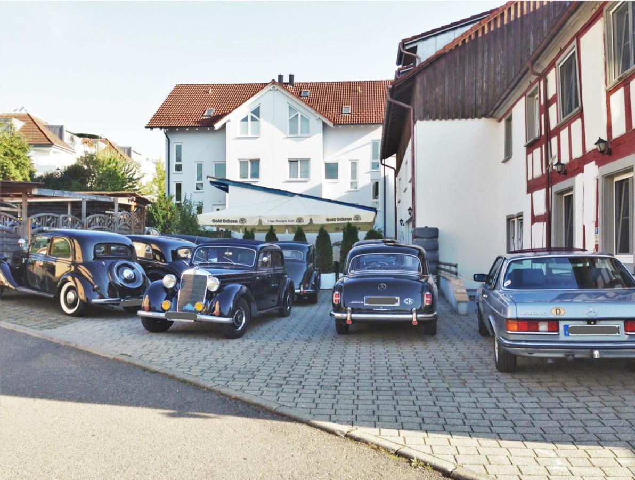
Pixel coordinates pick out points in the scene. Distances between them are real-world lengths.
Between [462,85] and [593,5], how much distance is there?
8510mm

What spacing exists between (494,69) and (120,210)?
1722 centimetres

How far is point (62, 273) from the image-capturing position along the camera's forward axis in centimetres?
1102

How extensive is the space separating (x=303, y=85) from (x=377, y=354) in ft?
115

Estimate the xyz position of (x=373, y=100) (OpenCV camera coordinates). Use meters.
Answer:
(3.79, -9.39, 37.41)

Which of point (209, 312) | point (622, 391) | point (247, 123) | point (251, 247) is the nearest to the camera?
point (622, 391)

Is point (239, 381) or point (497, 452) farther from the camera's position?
point (239, 381)

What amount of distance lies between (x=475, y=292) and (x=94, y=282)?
29.5 ft

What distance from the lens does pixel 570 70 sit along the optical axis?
11.1m

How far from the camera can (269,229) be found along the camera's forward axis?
71.5 feet

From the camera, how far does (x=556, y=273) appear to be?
6723 millimetres

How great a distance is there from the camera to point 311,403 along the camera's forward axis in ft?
17.9

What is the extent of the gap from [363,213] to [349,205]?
3589 millimetres

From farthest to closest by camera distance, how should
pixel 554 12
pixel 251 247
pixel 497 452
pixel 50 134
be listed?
1. pixel 50 134
2. pixel 554 12
3. pixel 251 247
4. pixel 497 452

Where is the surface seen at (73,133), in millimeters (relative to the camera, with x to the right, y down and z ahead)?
(-28621, -12453, 65000)

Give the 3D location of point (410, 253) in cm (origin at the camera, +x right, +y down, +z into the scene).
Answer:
(170, 25, 1010)

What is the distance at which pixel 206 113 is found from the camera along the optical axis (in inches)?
1484

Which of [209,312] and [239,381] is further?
[209,312]

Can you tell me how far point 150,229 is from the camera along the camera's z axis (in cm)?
2530

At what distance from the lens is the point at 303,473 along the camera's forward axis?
150 inches

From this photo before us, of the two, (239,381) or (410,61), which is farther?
(410,61)

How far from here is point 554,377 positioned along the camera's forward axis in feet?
20.9

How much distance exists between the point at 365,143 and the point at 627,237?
27846 millimetres
